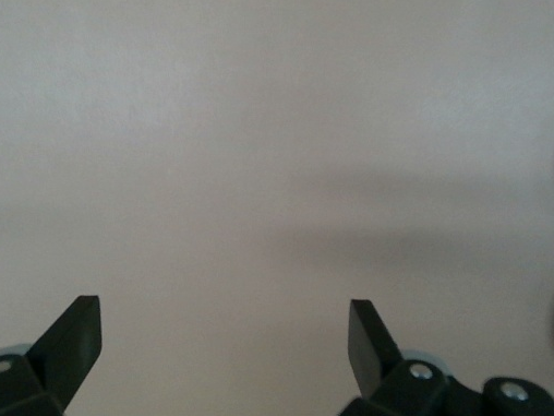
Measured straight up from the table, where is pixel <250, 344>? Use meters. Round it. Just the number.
0.00
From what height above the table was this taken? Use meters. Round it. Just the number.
0.51
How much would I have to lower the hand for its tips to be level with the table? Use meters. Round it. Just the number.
0.35
